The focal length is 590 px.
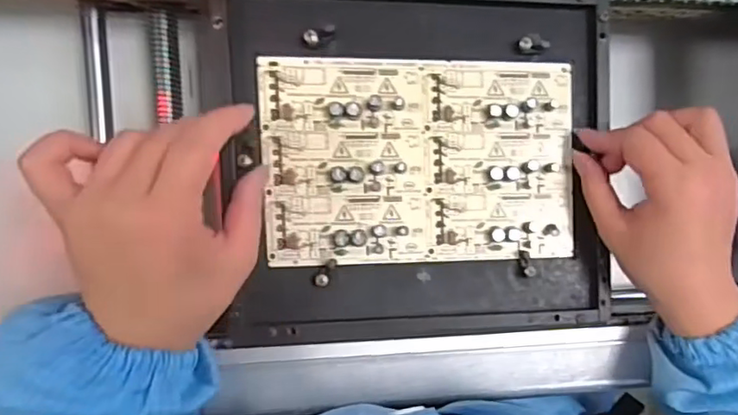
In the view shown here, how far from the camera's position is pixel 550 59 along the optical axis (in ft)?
1.36

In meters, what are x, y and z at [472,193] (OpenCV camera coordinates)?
(0.073, -0.009, 0.404)

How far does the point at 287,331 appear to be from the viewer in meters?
0.40

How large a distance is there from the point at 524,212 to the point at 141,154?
9.21 inches

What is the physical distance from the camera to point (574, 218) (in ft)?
1.31

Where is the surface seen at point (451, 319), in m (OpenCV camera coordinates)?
(0.058, 0.079, 0.403)

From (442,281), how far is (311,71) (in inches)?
6.46

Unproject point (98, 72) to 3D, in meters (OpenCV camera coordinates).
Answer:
(-0.193, -0.096, 0.496)

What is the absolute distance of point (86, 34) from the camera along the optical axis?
494 millimetres

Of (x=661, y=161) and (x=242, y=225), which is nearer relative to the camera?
(x=661, y=161)

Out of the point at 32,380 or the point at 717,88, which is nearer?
the point at 32,380

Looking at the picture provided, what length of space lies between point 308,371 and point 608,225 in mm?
219

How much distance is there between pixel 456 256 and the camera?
1.323ft

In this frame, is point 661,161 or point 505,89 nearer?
point 661,161

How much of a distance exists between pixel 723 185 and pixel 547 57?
0.500 feet

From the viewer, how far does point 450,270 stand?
405 millimetres

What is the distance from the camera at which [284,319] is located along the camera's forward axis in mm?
395

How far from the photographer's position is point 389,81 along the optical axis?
0.41m

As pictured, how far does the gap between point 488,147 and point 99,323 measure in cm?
25.6

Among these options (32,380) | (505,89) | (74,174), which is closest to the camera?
(32,380)

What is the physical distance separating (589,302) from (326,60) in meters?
0.24

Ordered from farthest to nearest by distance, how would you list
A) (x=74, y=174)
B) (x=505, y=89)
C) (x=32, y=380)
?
1. (x=505, y=89)
2. (x=74, y=174)
3. (x=32, y=380)

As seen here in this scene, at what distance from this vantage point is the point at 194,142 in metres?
0.34
